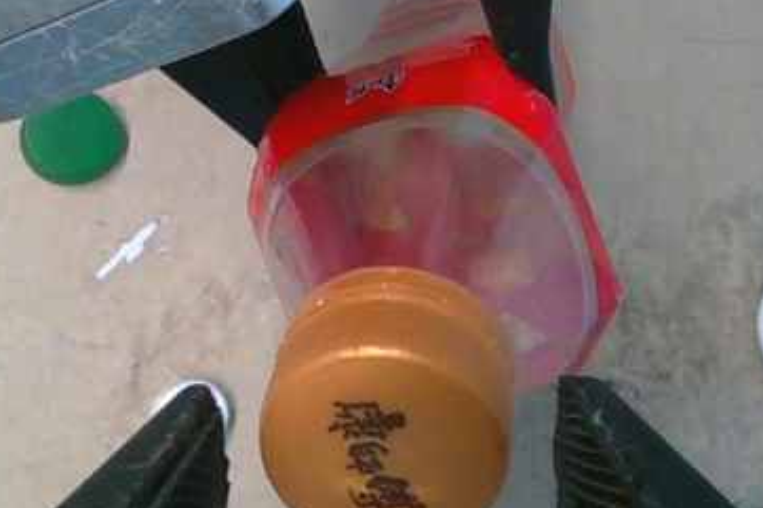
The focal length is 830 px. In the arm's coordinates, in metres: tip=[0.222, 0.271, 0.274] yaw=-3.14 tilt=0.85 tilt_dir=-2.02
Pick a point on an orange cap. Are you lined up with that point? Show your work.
Orange cap: pixel (384, 424)
Spot straight below the gripper: (392, 424)
Gap right in the picture ≈ -0.004 m
Gap up in the picture ≈ 0.000 m
Picture right, in the arm's axes = (cos(yaw), sin(yaw)) = (cos(-3.14), sin(-3.14)) = (-1.000, -0.002)
Picture up, in the arm's axes = (-sin(yaw), cos(yaw)) = (0.002, -1.000)
Move = gap right · picture right + gap up · picture up = -0.004 · (-1.000, -0.002) + 0.000 · (0.002, -1.000) = (0.004, 0.000) m
Target = tip + move = (0.222, 0.271) + (0.004, 0.000) = (0.226, 0.271) m
Length of the move = √(0.004² + 0.000²) = 0.004 m
Lined up (within 0.02 m)? 0.004 < 0.02, so yes
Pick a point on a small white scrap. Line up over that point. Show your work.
Small white scrap: pixel (129, 249)
Spot straight below the gripper: (392, 424)
Gap right in the picture ≈ 0.007 m, ignoring height (the point only appears left of the landing spot because of the viewpoint)
Gap up in the picture ≈ 0.054 m
Picture right, in the arm's axes = (cos(yaw), sin(yaw)) = (cos(-3.14), sin(-3.14)) = (-1.000, -0.002)
Picture up, in the arm's axes = (-sin(yaw), cos(yaw)) = (0.002, -1.000)
Move = gap right · picture right + gap up · picture up = 0.007 · (-1.000, -0.002) + 0.054 · (0.002, -1.000) = (-0.007, -0.054) m
Target = tip + move = (0.222, 0.271) + (-0.007, -0.054) = (0.215, 0.217) m
Length of the move = √((-0.007)² + (-0.054)²) = 0.054 m
Lined up already (within 0.02 m)? 0.054 ≥ 0.02, so no
